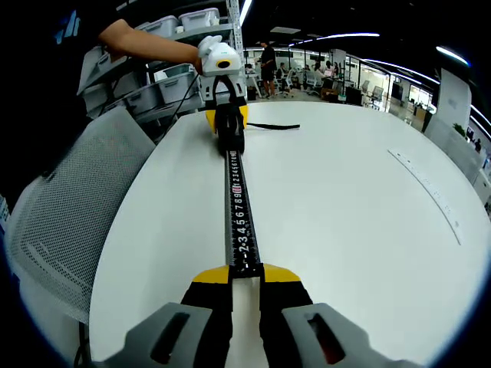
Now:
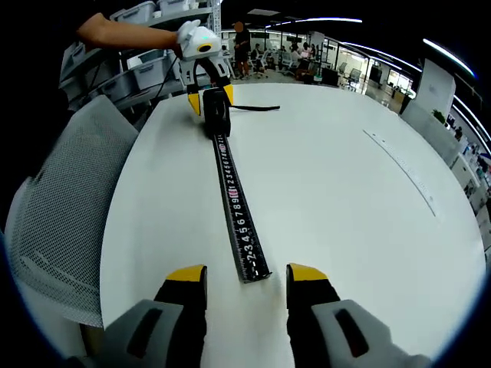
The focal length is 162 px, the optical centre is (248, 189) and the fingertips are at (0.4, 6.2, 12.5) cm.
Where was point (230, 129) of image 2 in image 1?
[244, 146]
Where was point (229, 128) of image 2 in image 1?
[243, 144]
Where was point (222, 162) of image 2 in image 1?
[231, 178]
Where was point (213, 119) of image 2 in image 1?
[226, 134]
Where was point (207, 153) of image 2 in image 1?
[218, 169]
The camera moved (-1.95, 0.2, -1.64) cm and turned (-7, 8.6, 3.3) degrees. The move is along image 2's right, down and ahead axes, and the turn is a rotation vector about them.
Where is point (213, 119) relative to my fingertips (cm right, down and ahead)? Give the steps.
In image 1: (226, 134)
Lens distortion: too large to triangulate
Estimated depth ≈ 26.1 cm
Right of the camera ≈ -6.1 cm
Down from the camera ≈ -12.4 cm
Offset = (right, down, depth) − fingertips = (-6.1, -12.4, 26.1) − (0.4, 6.2, 12.5) = (-6.5, -18.6, 13.6) cm
Between the fingers? no
